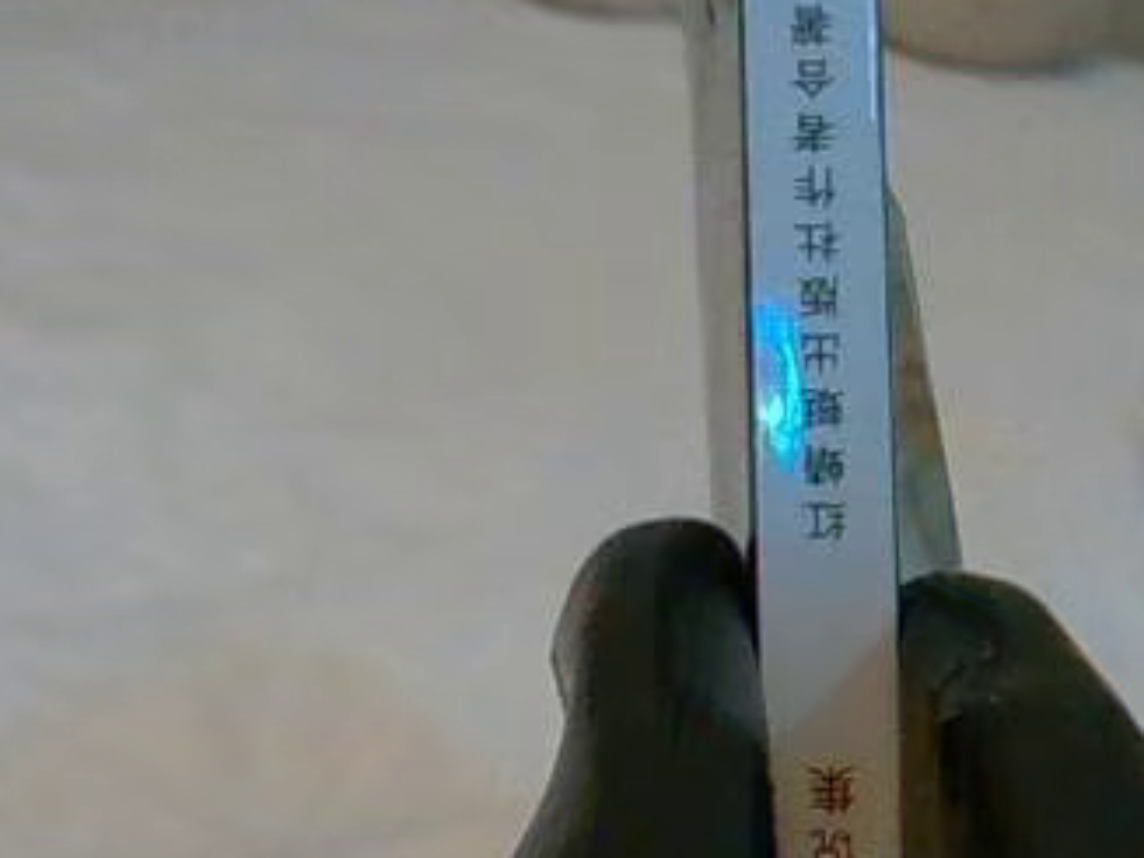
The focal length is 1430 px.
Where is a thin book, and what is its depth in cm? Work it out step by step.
Position in the image: (813, 218)
Opposite edges: (736, 532), (897, 525)
Size in pixels = sqrt((897 - 736)^2 + (532 - 525)^2) = 161 px
Physical size: about 1.0 cm
Distance = focal length * physical size / size in pixels = 1430 * 1.0 / 161 = 8.9 cm
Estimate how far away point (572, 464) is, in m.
0.45
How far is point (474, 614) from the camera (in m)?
0.38
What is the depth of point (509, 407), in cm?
48.0
